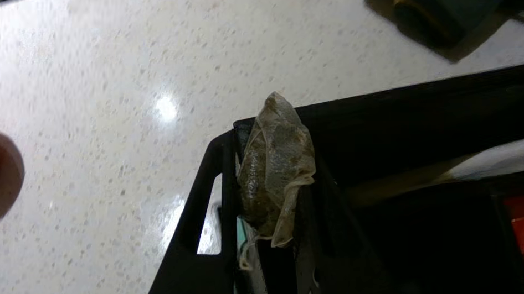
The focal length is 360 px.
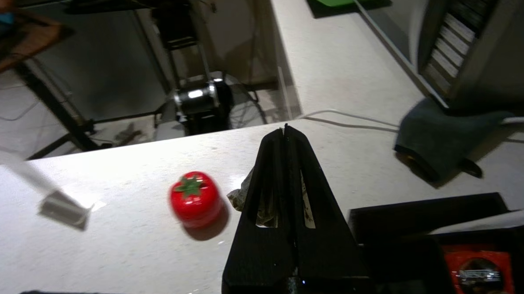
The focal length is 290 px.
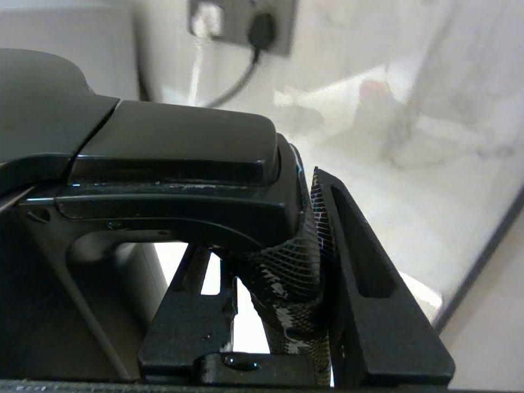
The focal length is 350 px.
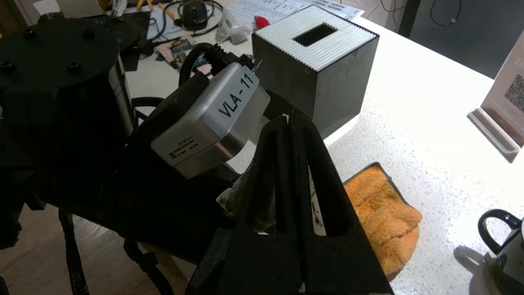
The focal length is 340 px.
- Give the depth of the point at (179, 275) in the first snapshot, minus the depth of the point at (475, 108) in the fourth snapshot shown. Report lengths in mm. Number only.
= -539
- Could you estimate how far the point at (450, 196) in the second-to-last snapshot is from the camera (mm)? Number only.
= 382
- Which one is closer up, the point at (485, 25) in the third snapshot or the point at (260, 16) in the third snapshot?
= point at (485, 25) in the third snapshot
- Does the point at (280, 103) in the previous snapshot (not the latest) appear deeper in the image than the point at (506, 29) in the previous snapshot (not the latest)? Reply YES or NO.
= YES.
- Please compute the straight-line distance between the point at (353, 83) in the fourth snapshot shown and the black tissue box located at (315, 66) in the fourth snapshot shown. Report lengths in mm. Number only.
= 102
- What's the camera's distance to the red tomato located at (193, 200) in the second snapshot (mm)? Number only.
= 388
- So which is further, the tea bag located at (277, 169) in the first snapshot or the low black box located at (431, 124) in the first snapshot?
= low black box
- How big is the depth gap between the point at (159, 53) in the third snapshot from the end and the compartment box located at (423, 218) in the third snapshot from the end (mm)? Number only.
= 1199
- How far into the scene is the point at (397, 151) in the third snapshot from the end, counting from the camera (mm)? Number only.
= 460
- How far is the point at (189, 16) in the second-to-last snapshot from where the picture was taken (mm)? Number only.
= 507
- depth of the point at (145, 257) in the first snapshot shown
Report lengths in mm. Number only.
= 211
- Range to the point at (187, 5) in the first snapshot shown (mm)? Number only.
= 297
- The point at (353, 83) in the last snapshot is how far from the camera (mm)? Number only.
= 524
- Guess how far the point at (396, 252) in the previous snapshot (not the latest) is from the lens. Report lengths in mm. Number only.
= 455
